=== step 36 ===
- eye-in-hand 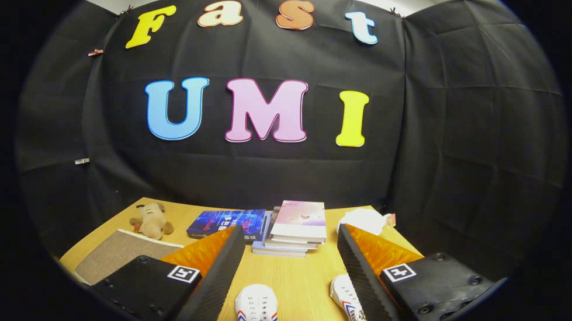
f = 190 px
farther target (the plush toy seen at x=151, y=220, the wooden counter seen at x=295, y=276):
the plush toy
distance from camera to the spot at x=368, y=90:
857 millimetres
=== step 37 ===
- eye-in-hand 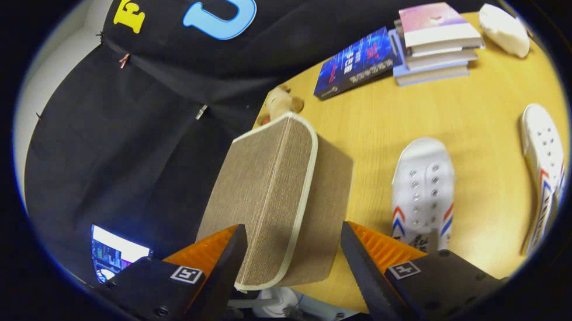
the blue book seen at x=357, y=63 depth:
385 millimetres
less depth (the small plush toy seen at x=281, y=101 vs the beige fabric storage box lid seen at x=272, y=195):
the beige fabric storage box lid
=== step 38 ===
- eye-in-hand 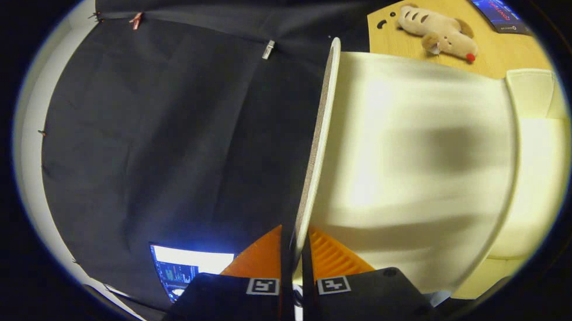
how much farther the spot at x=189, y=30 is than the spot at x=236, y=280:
492 millimetres
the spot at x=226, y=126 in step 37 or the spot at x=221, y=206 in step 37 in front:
the spot at x=221, y=206 in step 37
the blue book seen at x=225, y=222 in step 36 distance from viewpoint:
604 millimetres
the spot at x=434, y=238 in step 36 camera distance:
694 millimetres
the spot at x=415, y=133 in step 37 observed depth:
275 millimetres
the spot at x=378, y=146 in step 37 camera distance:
326 millimetres
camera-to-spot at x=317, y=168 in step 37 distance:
276 millimetres
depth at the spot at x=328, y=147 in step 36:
897 millimetres
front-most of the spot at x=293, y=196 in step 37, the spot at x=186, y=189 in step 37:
the spot at x=293, y=196 in step 37
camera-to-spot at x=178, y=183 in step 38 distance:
629 millimetres
